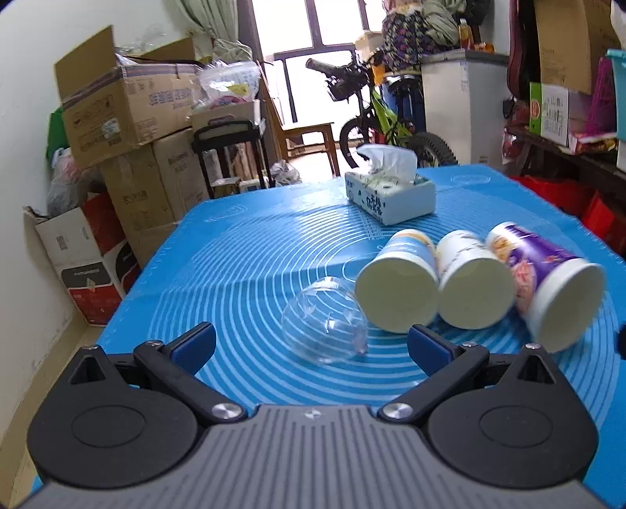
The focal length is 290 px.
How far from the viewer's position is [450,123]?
4.484 ft

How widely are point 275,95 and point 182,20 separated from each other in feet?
3.648

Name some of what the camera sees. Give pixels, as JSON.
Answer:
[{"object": "window", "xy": [313, 23]}]

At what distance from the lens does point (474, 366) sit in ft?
0.254

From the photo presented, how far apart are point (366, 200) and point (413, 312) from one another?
23.5cm

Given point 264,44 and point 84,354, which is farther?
point 264,44

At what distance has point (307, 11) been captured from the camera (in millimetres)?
2154

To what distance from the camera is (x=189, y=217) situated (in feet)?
1.781

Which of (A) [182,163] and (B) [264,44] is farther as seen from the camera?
(B) [264,44]

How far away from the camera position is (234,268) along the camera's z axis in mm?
356

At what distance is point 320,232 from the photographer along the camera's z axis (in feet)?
1.313

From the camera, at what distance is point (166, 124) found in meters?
0.701

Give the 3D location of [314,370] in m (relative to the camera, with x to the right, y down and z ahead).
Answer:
(0.000, 0.086, 0.210)

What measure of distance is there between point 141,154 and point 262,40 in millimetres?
1909

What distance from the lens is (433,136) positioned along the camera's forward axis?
2.425 feet

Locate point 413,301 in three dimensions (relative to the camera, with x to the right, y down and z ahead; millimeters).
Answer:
(74, 34, 210)

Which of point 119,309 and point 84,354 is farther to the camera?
point 119,309

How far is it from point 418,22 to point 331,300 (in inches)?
79.35
